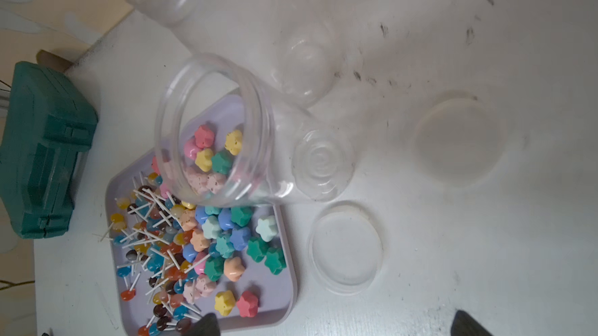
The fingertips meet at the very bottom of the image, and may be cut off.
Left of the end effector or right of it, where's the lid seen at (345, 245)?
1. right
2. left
1. right
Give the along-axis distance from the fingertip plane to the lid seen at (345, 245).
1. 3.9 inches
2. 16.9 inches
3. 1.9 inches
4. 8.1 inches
1. 3.9 inches
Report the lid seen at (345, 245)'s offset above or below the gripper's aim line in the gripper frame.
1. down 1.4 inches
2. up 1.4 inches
1. down 1.4 inches
